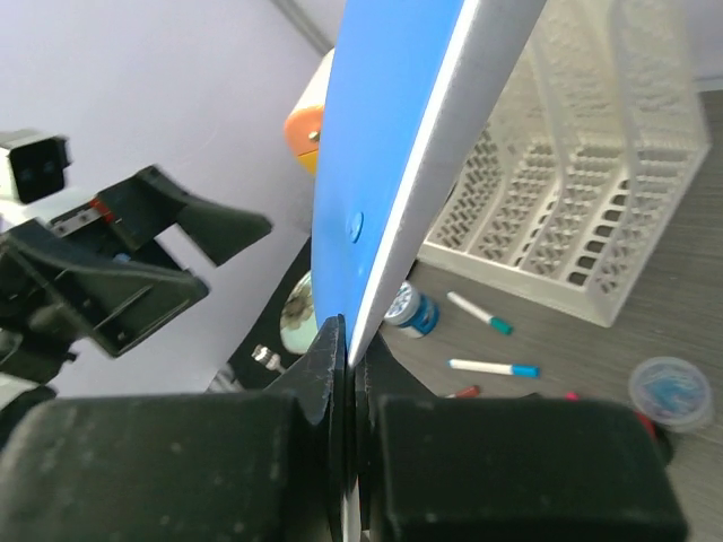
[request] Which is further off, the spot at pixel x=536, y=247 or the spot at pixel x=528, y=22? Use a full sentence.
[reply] Between the spot at pixel x=536, y=247 and the spot at pixel x=528, y=22, the more distant from the lens is the spot at pixel x=536, y=247.
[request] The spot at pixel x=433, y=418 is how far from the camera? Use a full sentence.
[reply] The spot at pixel x=433, y=418 has a depth from the camera of 0.038 metres.
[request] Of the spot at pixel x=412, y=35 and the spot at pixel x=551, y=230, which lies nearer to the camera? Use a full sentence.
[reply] Between the spot at pixel x=412, y=35 and the spot at pixel x=551, y=230, the one that comes first in depth is the spot at pixel x=412, y=35.
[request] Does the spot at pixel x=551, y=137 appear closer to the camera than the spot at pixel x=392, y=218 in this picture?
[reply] no
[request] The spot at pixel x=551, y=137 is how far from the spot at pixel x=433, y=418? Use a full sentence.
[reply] The Euclidean distance from the spot at pixel x=433, y=418 to the spot at pixel x=551, y=137 measures 0.688 metres.
